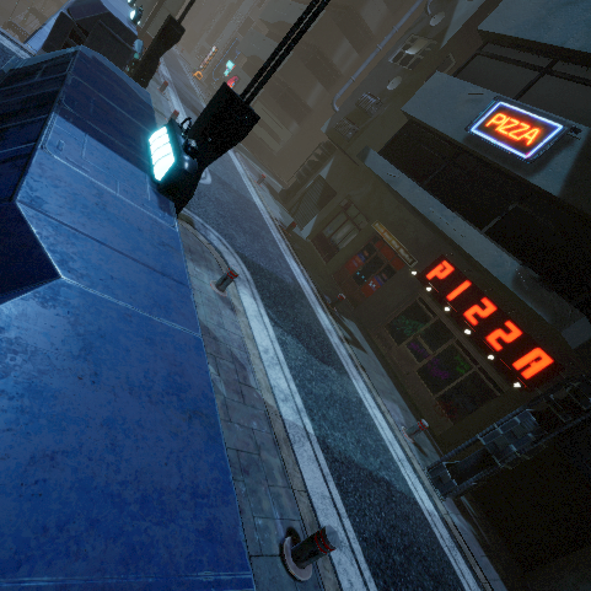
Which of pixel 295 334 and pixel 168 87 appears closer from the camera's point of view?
pixel 295 334

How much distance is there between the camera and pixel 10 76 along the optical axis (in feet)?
15.1

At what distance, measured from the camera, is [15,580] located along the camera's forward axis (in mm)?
954

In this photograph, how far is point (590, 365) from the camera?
943 centimetres

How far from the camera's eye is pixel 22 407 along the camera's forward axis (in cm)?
128

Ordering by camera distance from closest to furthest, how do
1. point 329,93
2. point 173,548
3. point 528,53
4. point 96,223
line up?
point 173,548, point 96,223, point 528,53, point 329,93

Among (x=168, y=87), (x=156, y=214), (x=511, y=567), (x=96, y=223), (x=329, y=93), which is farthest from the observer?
(x=329, y=93)

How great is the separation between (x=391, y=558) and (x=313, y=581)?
6.56 feet

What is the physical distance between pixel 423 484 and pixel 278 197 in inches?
676

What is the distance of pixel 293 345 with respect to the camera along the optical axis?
888 centimetres

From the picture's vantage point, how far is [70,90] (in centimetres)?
389

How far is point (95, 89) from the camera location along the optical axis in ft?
14.9

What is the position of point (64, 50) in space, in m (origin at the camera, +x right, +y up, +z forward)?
(-3.31, 3.49, 5.41)

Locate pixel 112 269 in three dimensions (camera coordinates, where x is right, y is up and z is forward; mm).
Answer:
(-1091, 152, 2245)

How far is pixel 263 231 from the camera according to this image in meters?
14.4

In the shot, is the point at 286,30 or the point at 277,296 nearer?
the point at 277,296

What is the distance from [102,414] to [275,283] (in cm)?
971

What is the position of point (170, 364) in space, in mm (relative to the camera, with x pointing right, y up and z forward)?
(-674, -367, 2034)

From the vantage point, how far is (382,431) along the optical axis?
9.19m

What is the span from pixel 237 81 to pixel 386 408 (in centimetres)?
2972

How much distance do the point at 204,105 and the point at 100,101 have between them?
2728 cm

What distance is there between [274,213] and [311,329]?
912 centimetres
